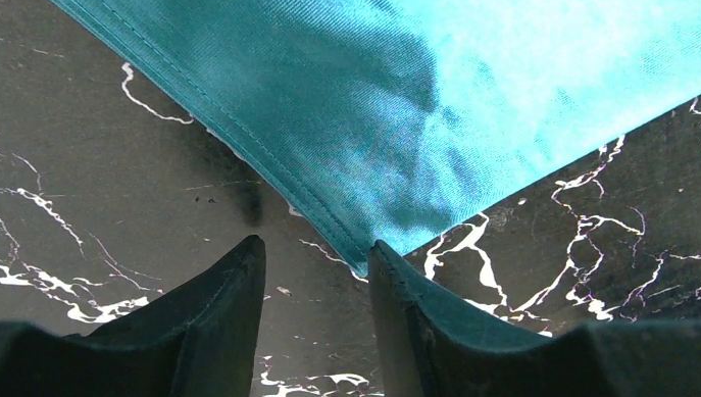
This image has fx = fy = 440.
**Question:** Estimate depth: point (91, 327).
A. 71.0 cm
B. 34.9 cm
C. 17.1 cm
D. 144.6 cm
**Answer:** C.

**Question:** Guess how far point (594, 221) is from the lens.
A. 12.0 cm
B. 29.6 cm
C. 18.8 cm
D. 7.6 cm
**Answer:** C.

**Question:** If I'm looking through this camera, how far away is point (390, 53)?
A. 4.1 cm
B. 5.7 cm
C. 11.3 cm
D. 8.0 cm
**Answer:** C.

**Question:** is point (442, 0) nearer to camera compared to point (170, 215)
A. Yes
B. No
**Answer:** A.

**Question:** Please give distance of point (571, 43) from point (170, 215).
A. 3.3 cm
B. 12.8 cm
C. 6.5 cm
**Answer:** B.

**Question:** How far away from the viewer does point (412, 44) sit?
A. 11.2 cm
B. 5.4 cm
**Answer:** A.

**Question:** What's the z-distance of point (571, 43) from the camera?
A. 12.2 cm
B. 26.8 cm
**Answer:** A.

